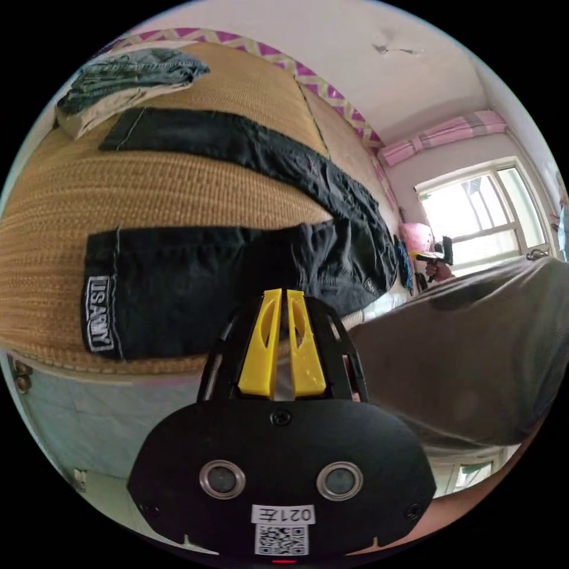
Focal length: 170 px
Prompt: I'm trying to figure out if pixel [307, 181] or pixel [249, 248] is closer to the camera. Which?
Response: pixel [249, 248]

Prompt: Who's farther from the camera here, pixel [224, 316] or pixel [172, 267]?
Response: pixel [224, 316]

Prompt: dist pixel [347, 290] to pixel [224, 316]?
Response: around 11.4 inches

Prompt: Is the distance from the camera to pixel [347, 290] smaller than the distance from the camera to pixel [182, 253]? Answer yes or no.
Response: no

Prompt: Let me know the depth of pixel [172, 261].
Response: around 6.7 inches

